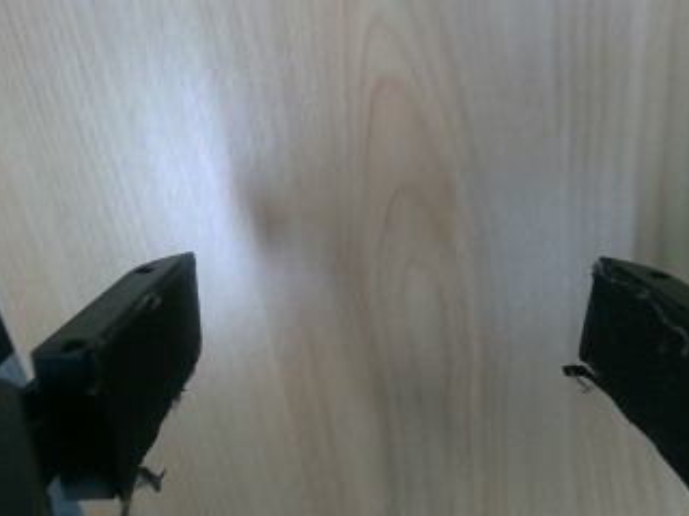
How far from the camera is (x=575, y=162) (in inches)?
5.18

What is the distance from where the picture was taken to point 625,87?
0.126m

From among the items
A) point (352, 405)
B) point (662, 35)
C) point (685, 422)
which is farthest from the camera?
point (352, 405)

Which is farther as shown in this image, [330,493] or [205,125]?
[330,493]

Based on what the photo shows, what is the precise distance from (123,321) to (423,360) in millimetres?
101

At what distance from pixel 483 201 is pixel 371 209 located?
0.032 metres

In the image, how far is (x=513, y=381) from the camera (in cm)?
15.1

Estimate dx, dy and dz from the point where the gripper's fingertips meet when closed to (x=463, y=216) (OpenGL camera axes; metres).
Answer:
(0.026, 0.019, -0.023)

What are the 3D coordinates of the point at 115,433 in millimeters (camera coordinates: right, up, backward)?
(-32, -24, -65)

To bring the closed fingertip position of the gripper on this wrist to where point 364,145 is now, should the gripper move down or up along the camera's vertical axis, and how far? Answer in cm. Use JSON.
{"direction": "up", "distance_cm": 3.8}

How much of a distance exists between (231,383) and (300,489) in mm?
47

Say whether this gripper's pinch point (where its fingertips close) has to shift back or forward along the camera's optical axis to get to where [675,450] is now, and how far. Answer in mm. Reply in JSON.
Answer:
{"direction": "back", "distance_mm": 39}

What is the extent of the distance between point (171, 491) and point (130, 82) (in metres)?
0.133

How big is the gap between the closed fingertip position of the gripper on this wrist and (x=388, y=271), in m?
0.028

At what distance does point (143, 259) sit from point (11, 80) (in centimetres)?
5.8

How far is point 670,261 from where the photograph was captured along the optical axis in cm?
14.0

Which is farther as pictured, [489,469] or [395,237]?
[489,469]

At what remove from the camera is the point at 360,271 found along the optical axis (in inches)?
5.50

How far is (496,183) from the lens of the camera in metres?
0.133

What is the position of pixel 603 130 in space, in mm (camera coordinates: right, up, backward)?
(72, 36, -129)

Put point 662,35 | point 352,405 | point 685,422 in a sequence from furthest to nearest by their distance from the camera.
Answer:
point 352,405 → point 662,35 → point 685,422

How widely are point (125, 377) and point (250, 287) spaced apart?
0.241 feet

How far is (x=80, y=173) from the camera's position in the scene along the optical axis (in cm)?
13.0

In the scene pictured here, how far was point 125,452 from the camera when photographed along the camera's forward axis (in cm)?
6.8

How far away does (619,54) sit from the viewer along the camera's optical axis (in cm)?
12.4

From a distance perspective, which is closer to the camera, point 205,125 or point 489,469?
point 205,125

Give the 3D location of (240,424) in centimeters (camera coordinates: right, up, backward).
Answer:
(-3.4, -5.5, -15.4)
